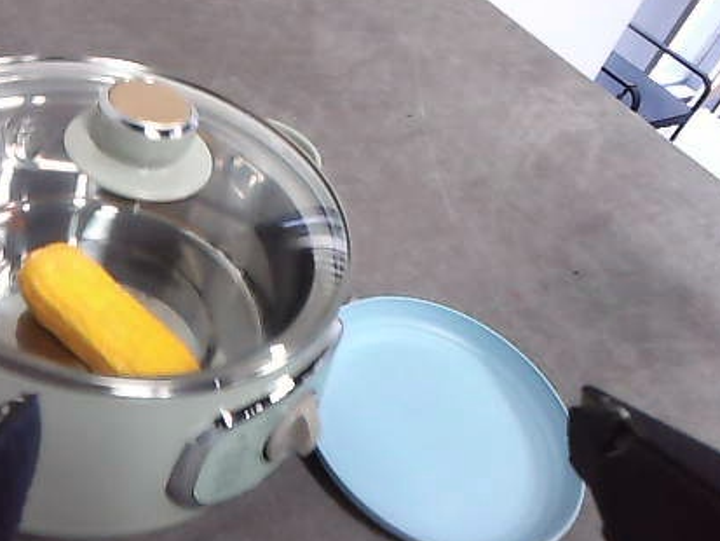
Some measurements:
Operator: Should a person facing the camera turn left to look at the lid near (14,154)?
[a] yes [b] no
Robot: b
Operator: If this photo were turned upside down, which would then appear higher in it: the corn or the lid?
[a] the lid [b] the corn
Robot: b
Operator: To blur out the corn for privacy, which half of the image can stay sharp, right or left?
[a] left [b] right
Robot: b
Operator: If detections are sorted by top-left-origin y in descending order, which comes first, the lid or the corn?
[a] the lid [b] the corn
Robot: b
